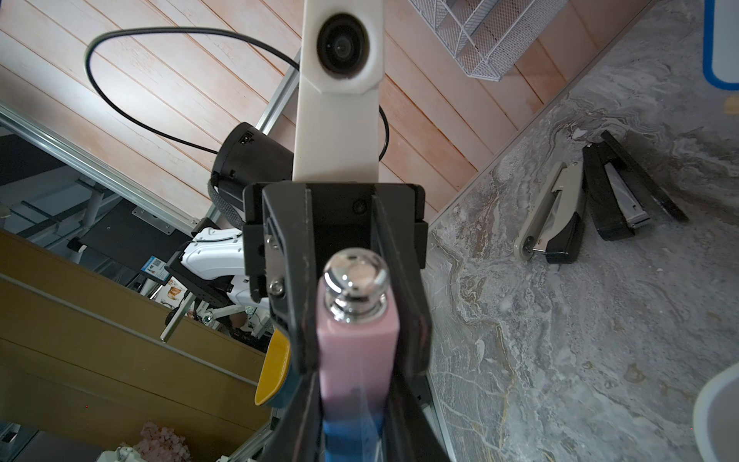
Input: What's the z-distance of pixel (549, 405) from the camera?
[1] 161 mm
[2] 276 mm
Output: [2]
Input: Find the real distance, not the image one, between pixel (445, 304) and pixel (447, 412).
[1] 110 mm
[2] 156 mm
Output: [2]
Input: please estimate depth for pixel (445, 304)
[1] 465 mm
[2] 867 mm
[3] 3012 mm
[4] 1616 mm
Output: [1]
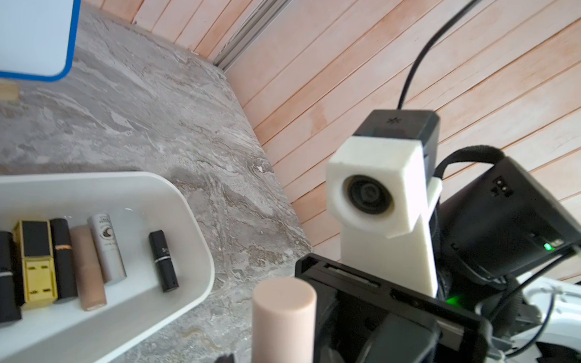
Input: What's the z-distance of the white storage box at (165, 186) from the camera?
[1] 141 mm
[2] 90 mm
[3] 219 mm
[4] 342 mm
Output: [4]
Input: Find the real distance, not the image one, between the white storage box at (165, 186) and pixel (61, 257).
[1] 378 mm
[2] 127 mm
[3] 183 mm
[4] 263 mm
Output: [2]
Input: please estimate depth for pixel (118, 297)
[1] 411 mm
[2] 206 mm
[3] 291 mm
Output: [3]
